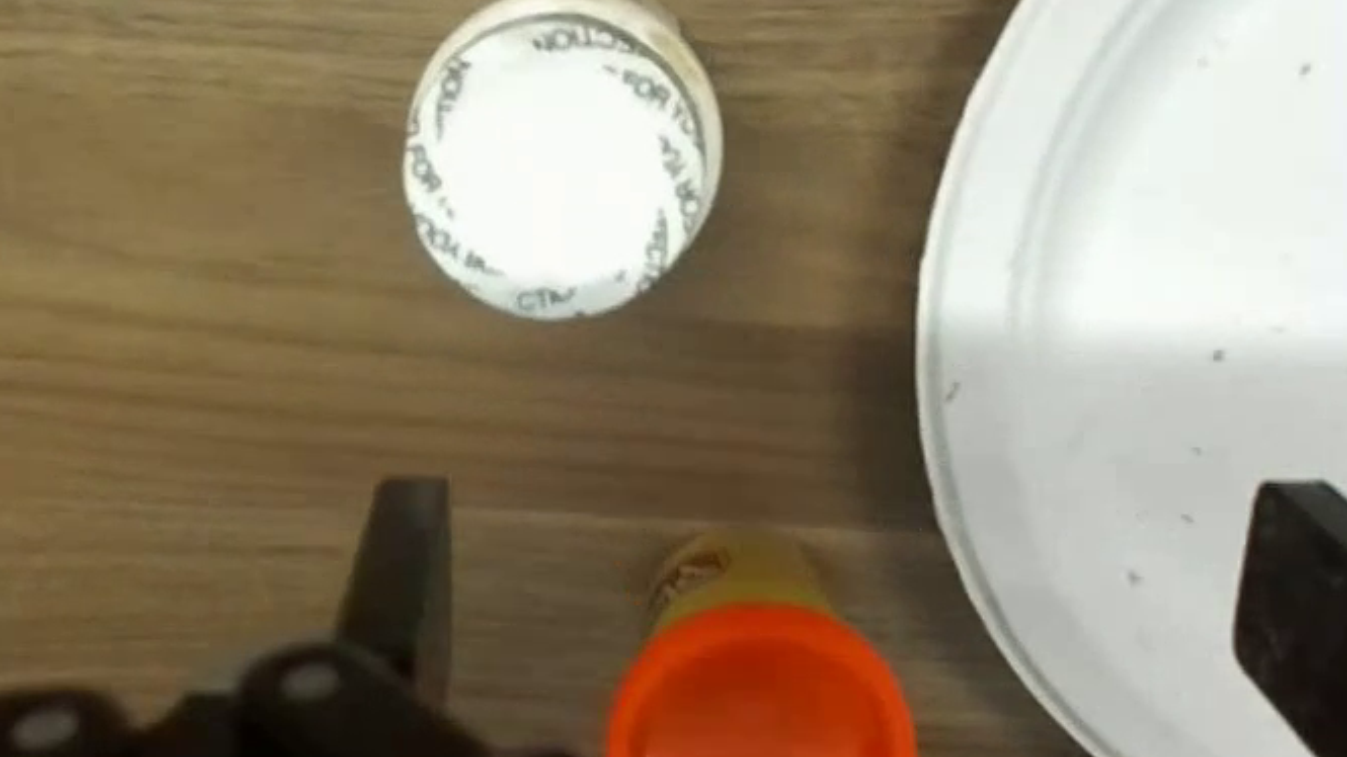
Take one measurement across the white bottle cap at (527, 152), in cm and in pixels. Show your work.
True span ~ 4.2 cm
Opposite edges: (406, 152), (722, 152)
Span in pixels = 722 - 406 = 316 px
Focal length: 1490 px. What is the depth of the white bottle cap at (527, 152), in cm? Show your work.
Distance from the camera = focal length * true span / span in pixels = 1490 * 4.2 / 316 = 19.8 cm
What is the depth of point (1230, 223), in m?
0.272
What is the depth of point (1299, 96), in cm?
26.5
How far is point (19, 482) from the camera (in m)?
0.298
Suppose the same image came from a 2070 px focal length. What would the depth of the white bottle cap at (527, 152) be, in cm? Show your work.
Distance from the camera = focal length * true span / span in pixels = 2070 * 4.2 / 316 = 27.5 cm
